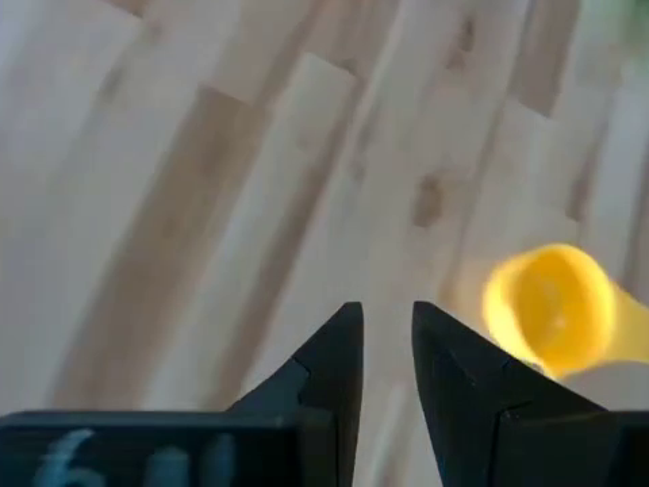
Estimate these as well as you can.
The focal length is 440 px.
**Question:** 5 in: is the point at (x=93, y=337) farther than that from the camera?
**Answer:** yep

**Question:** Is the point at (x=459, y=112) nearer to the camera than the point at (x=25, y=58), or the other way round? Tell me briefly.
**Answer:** Closer: the point at (x=25, y=58)

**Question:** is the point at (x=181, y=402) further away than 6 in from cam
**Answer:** yep

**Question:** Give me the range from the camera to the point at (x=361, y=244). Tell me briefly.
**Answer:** About 10.3 in from the camera.

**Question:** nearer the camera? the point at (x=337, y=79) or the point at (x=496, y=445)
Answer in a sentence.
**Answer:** The closer one is the point at (x=496, y=445).

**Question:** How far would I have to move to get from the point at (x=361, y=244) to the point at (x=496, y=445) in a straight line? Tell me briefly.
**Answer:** Around 8.1 in.

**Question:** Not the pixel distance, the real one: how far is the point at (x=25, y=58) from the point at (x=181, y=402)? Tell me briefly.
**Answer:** About 7.7 in.

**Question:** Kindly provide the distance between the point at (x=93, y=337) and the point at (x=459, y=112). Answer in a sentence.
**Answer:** They're about 10.0 in apart.

